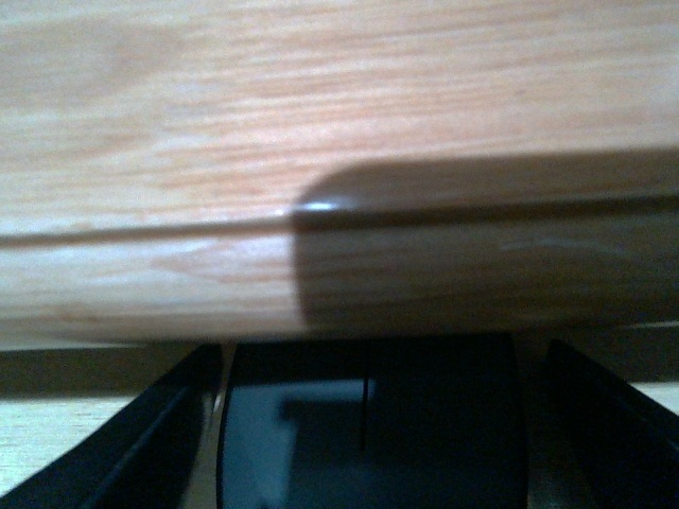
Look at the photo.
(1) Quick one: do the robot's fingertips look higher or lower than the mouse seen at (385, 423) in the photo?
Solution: higher
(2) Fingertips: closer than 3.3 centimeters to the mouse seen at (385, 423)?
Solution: yep
